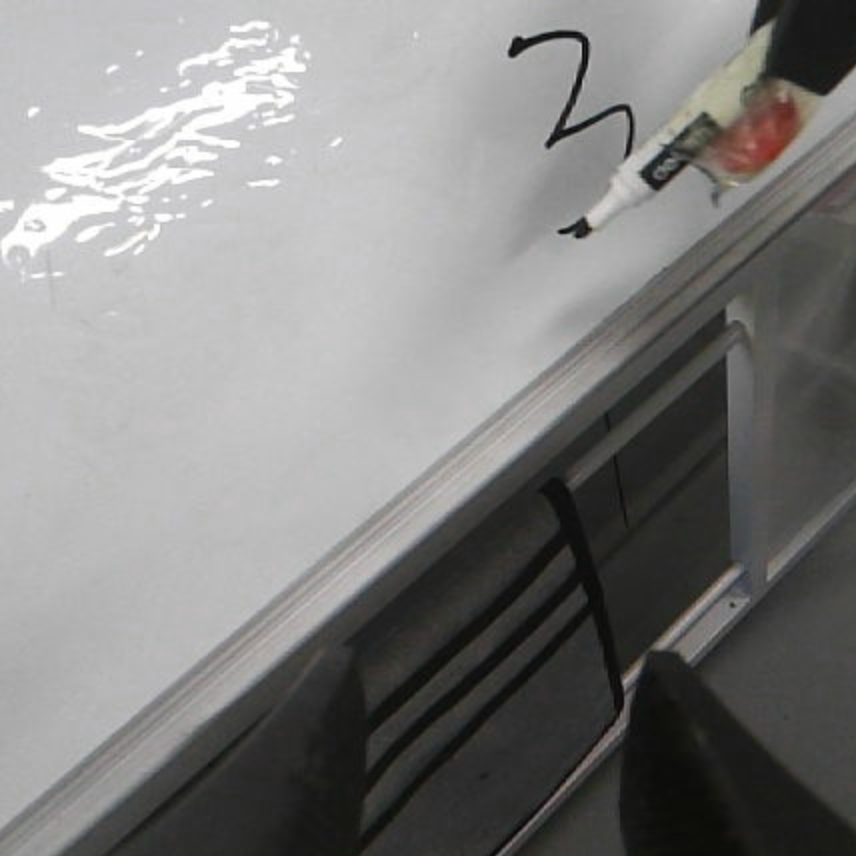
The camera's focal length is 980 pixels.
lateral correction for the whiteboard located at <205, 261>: left 0.089 metres
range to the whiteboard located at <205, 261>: 0.311 metres
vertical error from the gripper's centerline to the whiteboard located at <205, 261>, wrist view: up 0.015 metres
